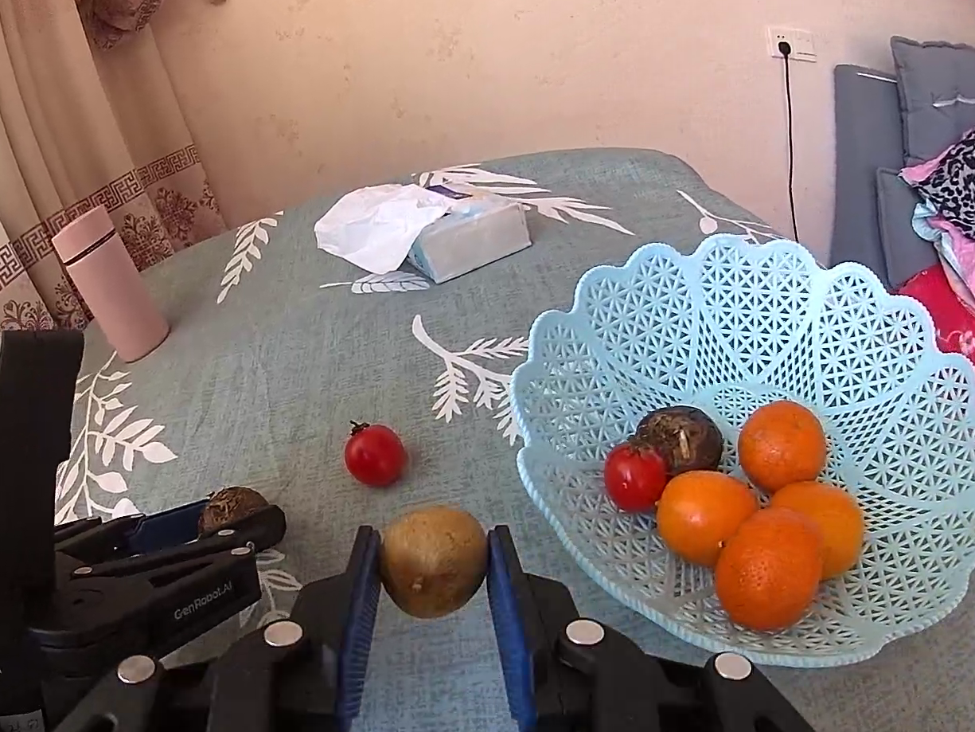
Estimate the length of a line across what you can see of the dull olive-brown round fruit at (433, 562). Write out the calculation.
Physical size ≈ 2.7 cm
Opposite edges: (433, 505), (433, 618)
Apparent size = 618 - 505 = 113 px
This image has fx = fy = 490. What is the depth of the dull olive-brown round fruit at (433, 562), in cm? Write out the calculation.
Distance from the camera = focal length * physical size / apparent size = 490 * 2.7 / 113 = 11.7 cm
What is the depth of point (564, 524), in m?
0.148
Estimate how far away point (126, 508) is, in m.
0.275
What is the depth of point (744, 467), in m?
0.170
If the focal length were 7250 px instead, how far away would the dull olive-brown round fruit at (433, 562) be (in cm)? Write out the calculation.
Distance from the camera = focal length * physical size / apparent size = 7250 * 2.7 / 113 = 173.2 cm
